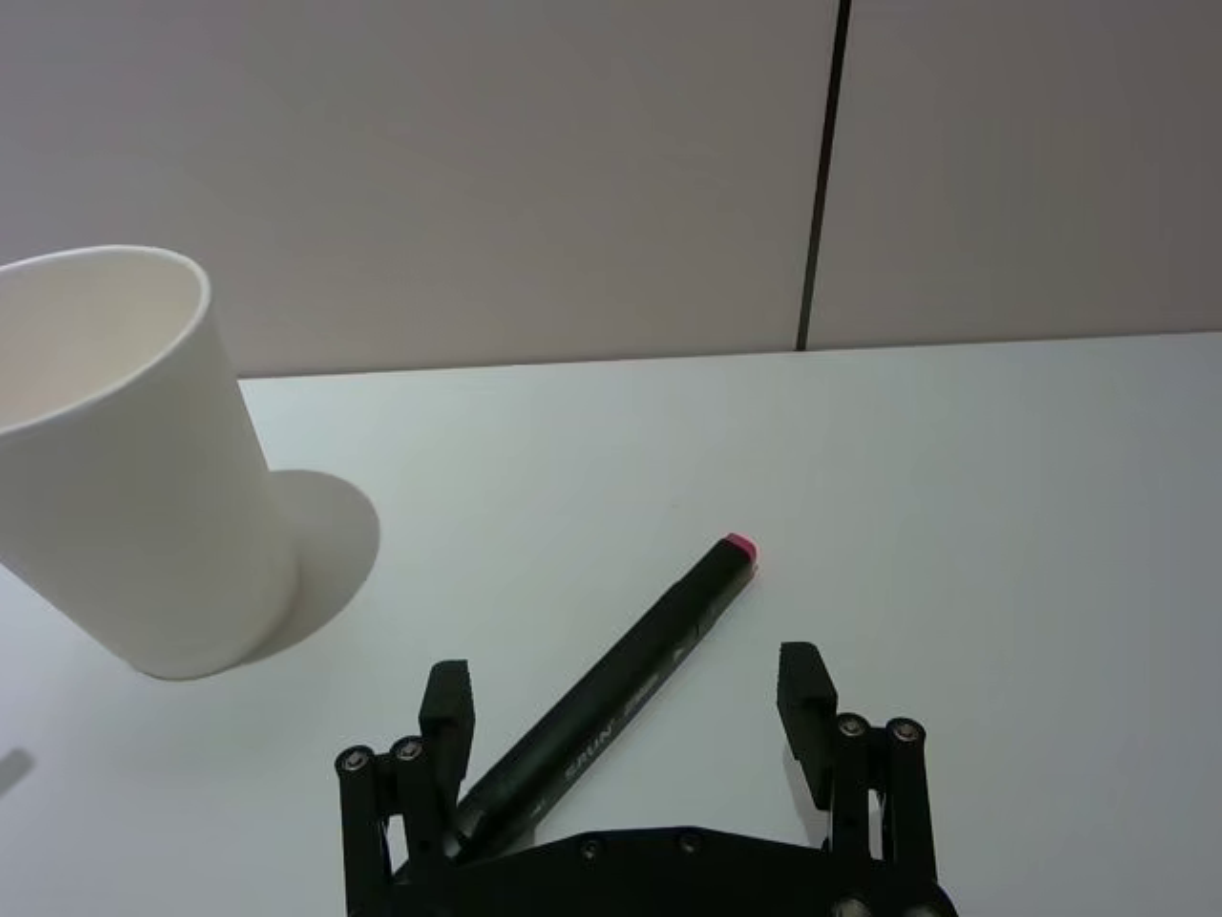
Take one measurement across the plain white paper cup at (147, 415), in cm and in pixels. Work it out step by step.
Actual size ~ 13.4 cm
Edges: (147, 249), (147, 673)
Apparent size = 673 - 249 = 424 px
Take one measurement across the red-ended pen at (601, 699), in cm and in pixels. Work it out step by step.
Actual size ~ 1.8 cm
Edges: (581, 680), (625, 723)
Apparent size = sqrt((625 - 581)**2 + (723 - 680)**2) = 62 px
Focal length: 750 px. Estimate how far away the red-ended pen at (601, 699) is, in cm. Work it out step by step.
Distance from the camera = focal length * actual size / apparent size = 750 * 1.8 / 62 = 21.8 cm
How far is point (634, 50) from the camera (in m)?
0.266
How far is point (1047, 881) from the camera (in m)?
0.193
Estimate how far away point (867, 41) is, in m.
0.263
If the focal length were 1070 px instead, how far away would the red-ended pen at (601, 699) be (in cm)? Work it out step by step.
Distance from the camera = focal length * actual size / apparent size = 1070 * 1.8 / 62 = 31.1 cm
